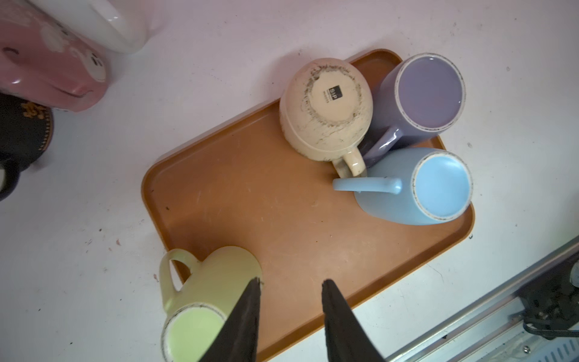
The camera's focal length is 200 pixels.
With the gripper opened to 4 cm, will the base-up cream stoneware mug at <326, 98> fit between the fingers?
No.
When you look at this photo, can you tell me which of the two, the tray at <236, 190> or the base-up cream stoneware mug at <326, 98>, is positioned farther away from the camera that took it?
The tray.
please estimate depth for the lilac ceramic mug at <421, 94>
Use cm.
20 cm.
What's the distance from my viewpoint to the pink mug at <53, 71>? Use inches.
7 in.
